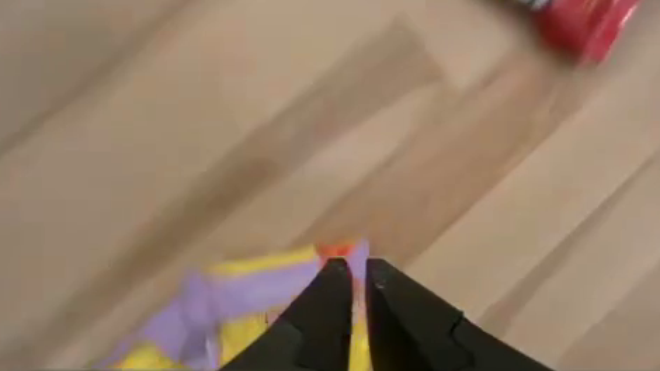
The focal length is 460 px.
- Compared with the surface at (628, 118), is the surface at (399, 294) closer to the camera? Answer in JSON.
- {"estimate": true}
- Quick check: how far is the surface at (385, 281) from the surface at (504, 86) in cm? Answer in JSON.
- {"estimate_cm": 13.9}
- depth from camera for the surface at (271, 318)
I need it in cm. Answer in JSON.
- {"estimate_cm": 18.3}
